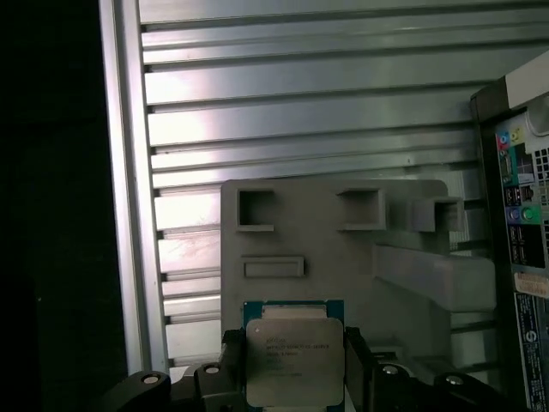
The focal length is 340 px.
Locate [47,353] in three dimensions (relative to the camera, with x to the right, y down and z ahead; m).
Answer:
(-0.738, 0.471, 1.103)

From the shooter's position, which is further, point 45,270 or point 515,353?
point 45,270

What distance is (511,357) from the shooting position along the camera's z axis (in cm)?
31.9

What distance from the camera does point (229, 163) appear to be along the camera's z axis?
0.326 metres

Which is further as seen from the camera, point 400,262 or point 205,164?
point 205,164

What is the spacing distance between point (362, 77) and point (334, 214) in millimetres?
138

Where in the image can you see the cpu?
[293,361]

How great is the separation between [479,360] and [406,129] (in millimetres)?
237

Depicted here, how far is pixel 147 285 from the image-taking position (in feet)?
1.039

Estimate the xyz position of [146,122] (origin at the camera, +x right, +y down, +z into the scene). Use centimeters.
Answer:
(-12.0, -8.3, 32.3)

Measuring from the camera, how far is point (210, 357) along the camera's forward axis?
31.7cm

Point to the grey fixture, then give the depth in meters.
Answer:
(343, 257), 0.320 meters

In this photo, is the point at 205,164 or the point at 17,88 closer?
the point at 205,164

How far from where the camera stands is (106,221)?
1.121m

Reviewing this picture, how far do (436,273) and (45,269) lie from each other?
49.45 inches

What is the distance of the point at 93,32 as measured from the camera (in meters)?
1.134

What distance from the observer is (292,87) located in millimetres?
330

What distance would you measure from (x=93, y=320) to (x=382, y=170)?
1.120m

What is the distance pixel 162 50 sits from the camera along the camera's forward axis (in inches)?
12.83
